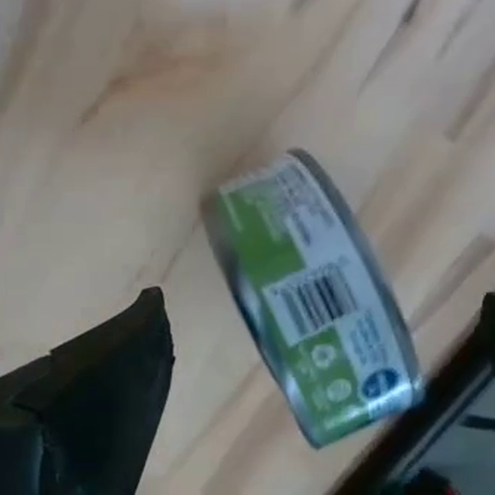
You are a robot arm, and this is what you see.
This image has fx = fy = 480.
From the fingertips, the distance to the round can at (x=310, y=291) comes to 0.4 in.
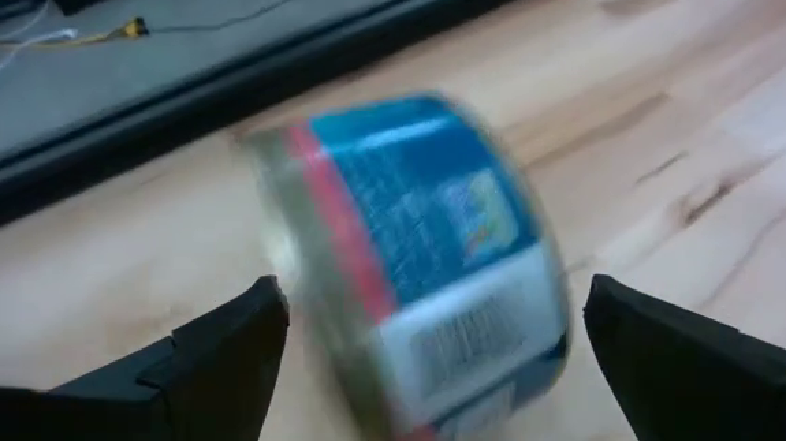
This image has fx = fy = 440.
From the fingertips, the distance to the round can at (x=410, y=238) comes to 1.7 in.
